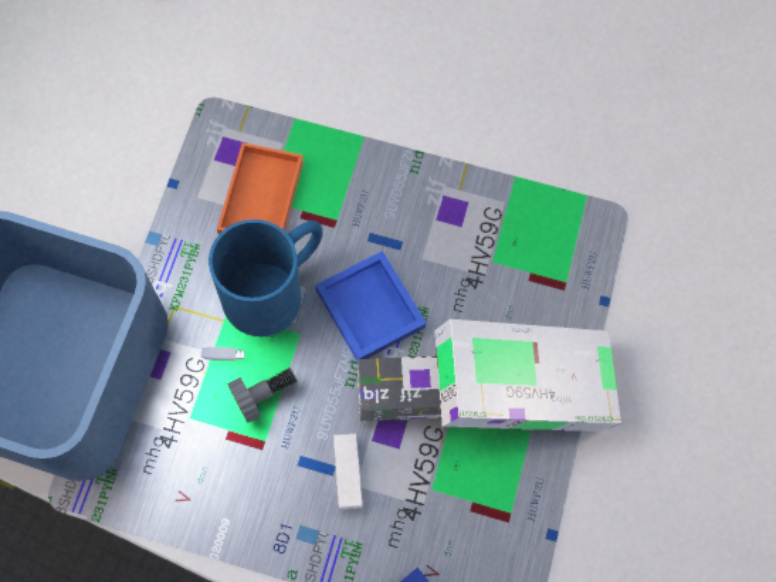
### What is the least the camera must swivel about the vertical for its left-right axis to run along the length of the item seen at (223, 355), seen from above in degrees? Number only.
1

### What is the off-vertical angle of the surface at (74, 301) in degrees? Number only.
90

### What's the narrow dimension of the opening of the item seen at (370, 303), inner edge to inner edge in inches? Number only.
2.2

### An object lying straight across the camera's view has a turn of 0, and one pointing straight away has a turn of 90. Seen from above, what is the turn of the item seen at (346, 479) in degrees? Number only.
85

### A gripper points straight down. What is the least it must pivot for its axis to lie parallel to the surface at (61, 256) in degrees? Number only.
0

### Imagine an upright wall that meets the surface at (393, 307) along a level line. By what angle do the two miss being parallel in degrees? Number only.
89

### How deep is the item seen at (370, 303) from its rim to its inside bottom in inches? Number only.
0.3

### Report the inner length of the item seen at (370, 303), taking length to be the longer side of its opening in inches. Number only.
2.6

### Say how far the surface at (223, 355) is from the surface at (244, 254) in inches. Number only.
3.6

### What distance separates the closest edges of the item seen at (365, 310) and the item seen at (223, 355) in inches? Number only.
3.3

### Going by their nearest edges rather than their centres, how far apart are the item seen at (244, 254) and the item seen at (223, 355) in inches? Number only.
0.6

